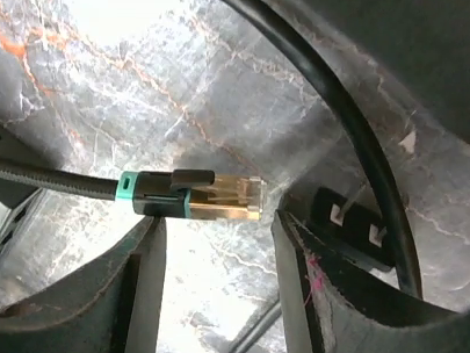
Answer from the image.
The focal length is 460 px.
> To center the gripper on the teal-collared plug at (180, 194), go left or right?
Left.
